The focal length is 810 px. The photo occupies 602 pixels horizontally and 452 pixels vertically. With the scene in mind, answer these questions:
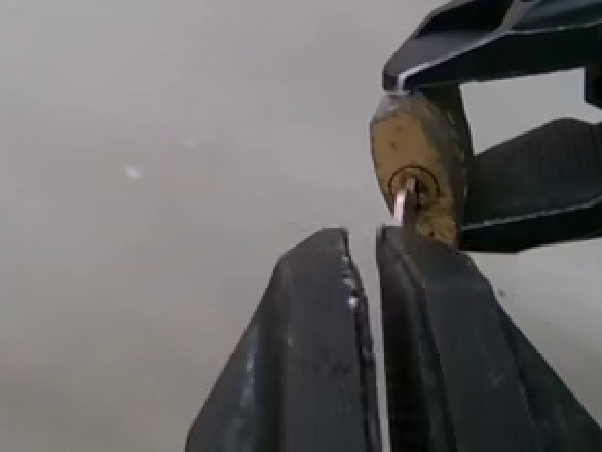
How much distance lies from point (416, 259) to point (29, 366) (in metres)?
0.128

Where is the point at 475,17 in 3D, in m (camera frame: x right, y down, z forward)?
(0.029, -0.034, 0.132)

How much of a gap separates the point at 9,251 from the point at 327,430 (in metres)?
0.164

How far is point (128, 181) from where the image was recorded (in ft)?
0.830

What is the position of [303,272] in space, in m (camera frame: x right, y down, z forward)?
(0.000, 0.005, 0.082)

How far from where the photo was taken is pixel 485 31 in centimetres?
12.7

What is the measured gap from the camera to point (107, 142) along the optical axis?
26.2cm

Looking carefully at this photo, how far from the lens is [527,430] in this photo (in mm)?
65

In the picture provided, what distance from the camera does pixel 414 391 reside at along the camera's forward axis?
7.2 centimetres

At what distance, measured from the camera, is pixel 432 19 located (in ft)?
0.435

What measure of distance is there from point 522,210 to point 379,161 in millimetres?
33

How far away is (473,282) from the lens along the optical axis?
0.081 m

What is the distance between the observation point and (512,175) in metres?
0.152

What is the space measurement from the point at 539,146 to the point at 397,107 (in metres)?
0.051

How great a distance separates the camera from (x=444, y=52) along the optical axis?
124mm

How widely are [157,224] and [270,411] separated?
0.598 ft

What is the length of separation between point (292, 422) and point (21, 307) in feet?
0.490

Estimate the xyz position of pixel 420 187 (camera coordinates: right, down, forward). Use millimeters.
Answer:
(18, -6, 126)
